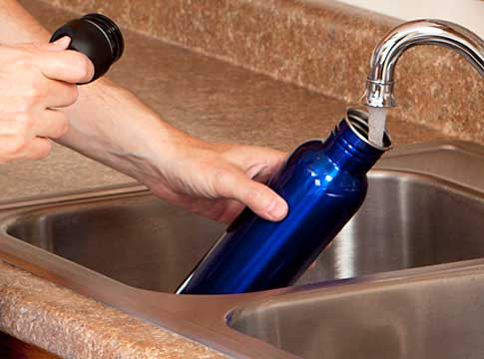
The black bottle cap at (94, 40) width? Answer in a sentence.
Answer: The span of the black bottle cap at (94, 40) from edge to edge is 0.2 feet.
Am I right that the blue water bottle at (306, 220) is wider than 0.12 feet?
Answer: yep
